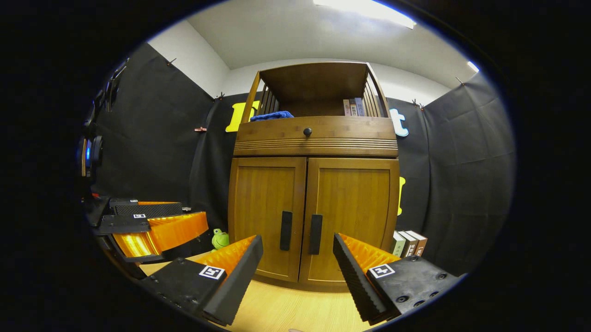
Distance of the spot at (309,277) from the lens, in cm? ~37 centimetres
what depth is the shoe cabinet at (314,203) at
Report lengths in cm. ~41 centimetres
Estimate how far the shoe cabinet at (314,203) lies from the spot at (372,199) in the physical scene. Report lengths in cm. ~17 centimetres
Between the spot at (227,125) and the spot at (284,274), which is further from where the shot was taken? the spot at (227,125)
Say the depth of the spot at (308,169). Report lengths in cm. ~44 centimetres
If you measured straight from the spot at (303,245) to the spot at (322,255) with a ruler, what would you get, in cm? ~7 centimetres
